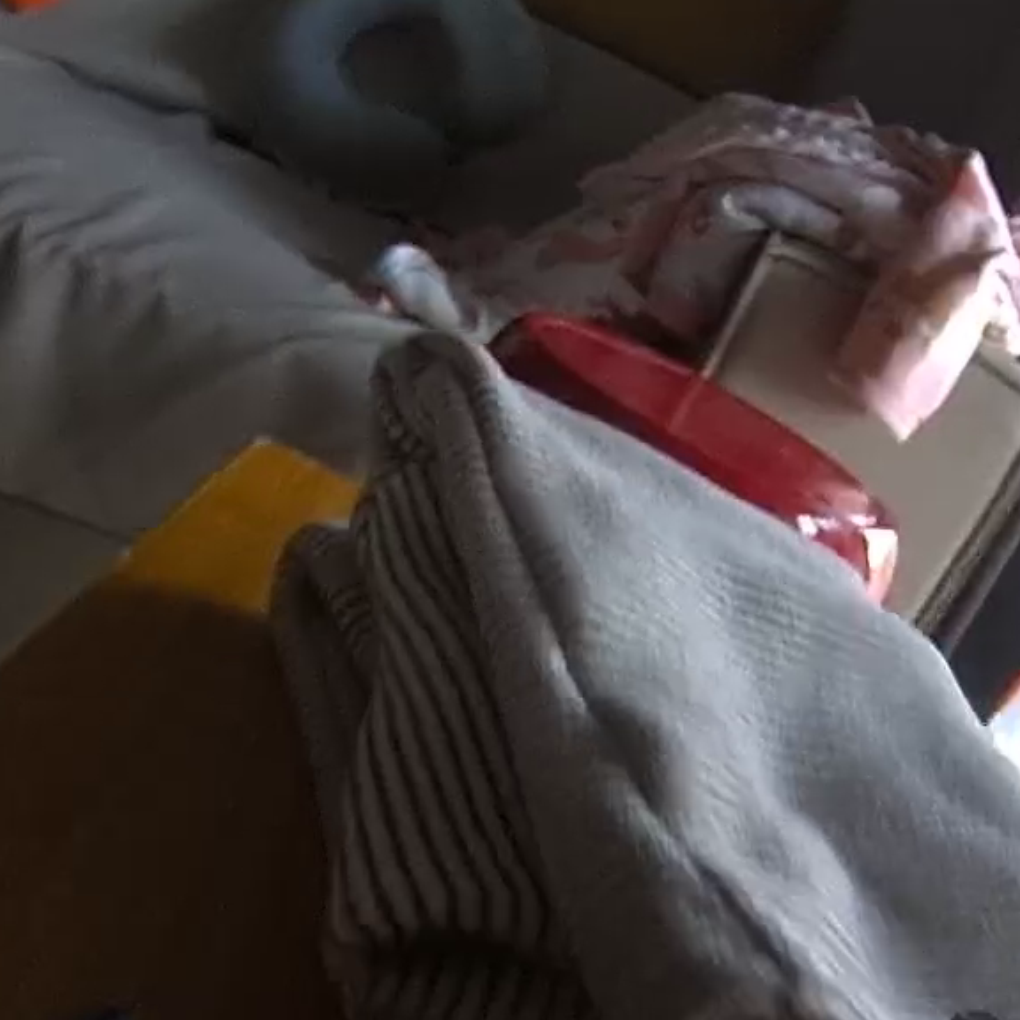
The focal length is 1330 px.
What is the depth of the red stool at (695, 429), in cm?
68.3
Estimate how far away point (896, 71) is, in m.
1.558
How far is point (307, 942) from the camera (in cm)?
23.0
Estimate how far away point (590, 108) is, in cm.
140.2
